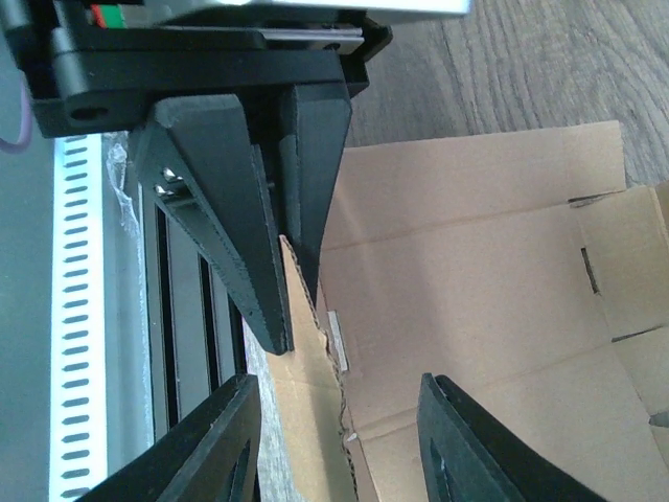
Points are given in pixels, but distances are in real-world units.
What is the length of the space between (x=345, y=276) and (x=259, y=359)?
0.101m

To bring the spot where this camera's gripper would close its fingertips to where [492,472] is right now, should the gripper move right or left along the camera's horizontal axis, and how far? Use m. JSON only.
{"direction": "right", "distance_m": 0.021}

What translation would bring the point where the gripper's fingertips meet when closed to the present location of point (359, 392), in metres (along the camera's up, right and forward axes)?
(-0.034, 0.011, 0.102)

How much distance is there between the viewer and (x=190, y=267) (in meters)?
0.290

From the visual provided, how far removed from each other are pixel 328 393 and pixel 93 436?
0.229m

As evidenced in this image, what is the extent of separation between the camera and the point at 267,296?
4.62 inches

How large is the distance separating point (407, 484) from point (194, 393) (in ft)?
0.486

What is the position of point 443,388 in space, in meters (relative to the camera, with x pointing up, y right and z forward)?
(-0.029, 0.023, 0.084)

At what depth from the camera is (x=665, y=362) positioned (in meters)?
0.251

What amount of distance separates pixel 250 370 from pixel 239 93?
0.208m

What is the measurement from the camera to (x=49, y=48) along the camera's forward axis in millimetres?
85

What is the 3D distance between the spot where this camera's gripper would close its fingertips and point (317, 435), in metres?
0.035

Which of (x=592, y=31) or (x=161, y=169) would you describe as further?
(x=592, y=31)

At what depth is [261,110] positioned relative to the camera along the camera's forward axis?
4.60 inches

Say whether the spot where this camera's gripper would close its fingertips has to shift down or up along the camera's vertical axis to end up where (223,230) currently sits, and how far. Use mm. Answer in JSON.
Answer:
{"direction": "up", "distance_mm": 40}

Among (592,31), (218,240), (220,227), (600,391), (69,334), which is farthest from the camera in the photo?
(592,31)

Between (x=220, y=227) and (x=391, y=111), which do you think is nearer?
(x=220, y=227)

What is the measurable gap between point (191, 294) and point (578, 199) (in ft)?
0.909

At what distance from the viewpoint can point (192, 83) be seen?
93 mm

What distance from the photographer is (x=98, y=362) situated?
0.275 metres

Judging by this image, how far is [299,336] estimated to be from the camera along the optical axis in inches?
4.82

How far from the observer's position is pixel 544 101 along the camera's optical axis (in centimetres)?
30.1

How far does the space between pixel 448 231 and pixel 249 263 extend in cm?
16.1

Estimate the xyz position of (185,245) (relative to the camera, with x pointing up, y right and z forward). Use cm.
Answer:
(0.4, -10.6, 29.4)

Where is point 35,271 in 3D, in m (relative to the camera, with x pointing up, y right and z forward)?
(-0.015, -0.218, 0.295)

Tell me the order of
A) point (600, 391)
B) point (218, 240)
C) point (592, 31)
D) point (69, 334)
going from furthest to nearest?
1. point (592, 31)
2. point (69, 334)
3. point (600, 391)
4. point (218, 240)

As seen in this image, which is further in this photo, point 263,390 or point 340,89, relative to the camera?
point 263,390
